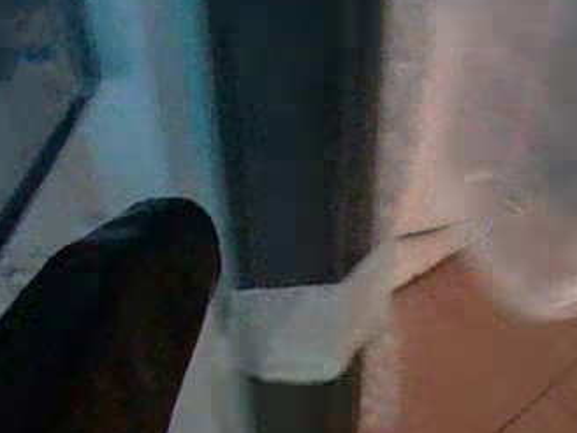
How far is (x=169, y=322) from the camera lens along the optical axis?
0.09m

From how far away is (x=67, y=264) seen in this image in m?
0.08

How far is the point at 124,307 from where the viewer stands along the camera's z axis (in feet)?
0.26

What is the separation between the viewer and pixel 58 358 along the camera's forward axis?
0.07 meters

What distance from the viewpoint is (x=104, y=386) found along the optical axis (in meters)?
0.07

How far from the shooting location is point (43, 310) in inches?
2.95

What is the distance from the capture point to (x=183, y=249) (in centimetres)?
9.6

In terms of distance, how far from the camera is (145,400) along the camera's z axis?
0.264ft
